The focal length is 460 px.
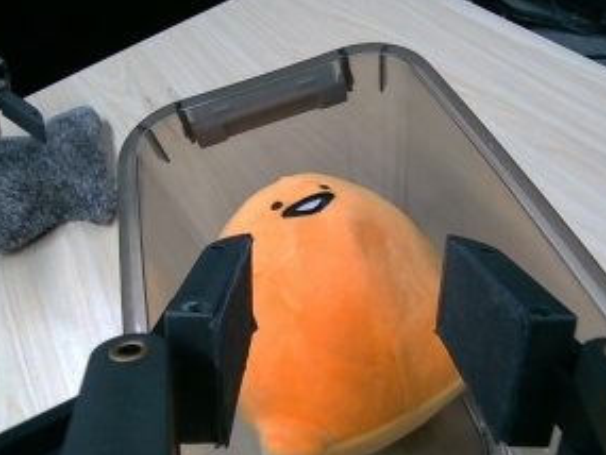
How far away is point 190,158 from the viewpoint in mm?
266

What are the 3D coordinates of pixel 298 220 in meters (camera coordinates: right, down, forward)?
(-0.002, -0.003, 0.215)

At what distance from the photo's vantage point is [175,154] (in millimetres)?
259

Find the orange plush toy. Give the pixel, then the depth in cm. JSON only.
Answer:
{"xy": [341, 300], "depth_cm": 18.8}

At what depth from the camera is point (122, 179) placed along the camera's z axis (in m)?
0.222

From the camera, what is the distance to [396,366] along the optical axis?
18.2 cm

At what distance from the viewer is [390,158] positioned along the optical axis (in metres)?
0.292

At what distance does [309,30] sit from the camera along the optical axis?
20.20 inches

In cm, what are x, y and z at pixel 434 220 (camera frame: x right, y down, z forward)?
(7.8, -0.4, 27.4)

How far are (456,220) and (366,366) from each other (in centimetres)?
10.4

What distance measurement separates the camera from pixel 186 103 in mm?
252

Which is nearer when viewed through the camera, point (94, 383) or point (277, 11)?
point (94, 383)

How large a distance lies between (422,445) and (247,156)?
19.1cm

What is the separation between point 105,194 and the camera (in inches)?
14.84

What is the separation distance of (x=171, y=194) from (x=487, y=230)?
0.551 feet

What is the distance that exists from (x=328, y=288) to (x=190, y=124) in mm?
127

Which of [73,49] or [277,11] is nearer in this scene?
[277,11]

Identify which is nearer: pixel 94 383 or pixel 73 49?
pixel 94 383
